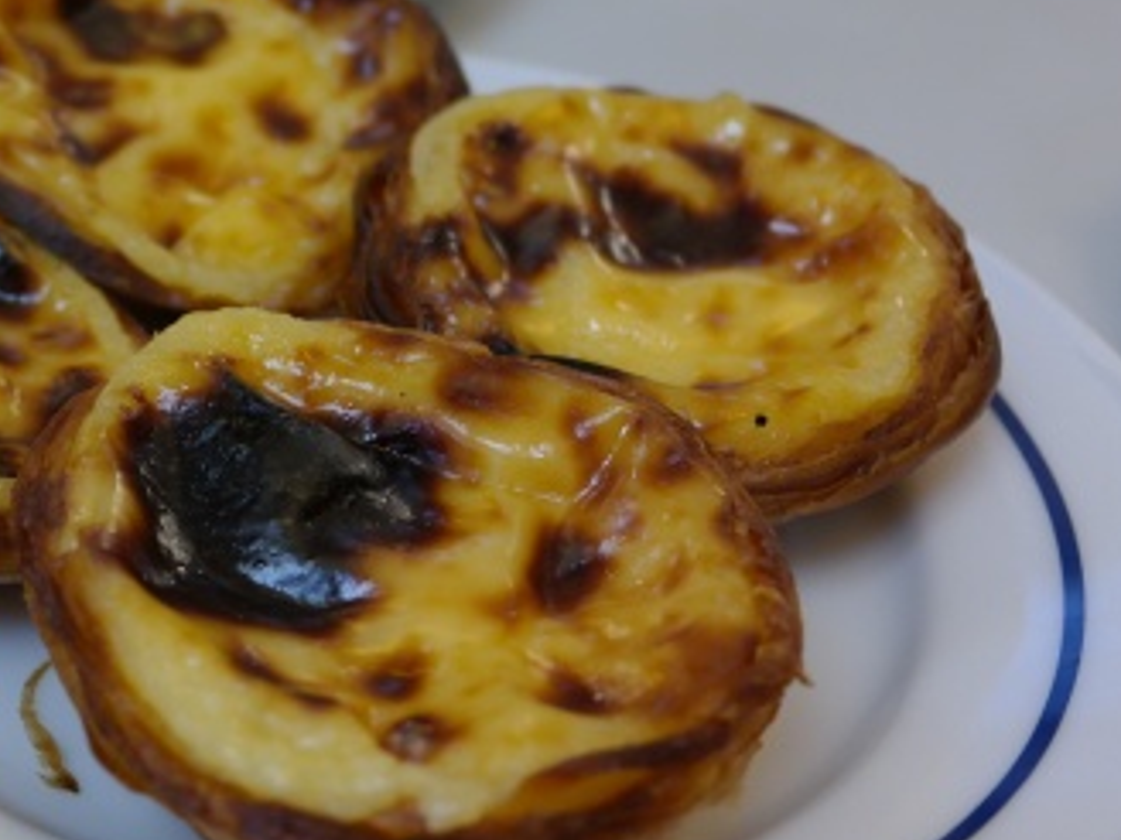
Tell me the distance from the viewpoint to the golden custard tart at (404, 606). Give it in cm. approximately 34.2 centimetres
